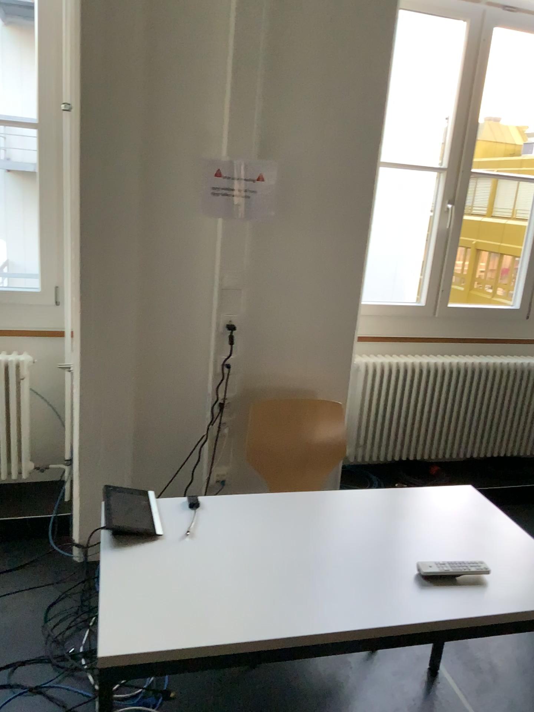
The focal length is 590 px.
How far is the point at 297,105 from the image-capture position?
233cm

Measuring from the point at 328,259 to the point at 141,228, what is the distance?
79 cm

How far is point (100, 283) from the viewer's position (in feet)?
7.51

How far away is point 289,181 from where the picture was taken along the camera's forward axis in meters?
2.41

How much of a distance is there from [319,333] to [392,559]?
4.09ft

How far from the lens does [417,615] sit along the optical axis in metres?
1.32

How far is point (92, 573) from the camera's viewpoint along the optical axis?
252 centimetres

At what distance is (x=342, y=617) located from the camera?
130cm

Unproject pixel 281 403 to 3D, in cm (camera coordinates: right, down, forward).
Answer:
(6, 23, 249)

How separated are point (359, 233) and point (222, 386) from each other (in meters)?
0.87

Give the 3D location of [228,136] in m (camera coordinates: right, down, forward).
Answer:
(-0.14, -0.81, 2.26)

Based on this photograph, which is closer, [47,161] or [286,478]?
[286,478]

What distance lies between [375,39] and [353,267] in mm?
894

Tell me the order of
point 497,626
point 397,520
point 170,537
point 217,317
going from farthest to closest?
1. point 217,317
2. point 397,520
3. point 170,537
4. point 497,626

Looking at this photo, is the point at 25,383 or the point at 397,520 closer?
the point at 397,520

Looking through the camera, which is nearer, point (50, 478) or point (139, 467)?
point (139, 467)

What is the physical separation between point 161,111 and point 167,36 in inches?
10.1

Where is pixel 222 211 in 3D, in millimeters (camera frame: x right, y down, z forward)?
(-170, -536, 2316)

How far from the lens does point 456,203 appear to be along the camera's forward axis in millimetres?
3182

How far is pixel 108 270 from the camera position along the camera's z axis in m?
2.28

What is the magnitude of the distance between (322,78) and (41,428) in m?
2.05

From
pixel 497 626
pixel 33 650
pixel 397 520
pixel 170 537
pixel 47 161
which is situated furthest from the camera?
pixel 47 161

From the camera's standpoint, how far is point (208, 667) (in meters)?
1.68
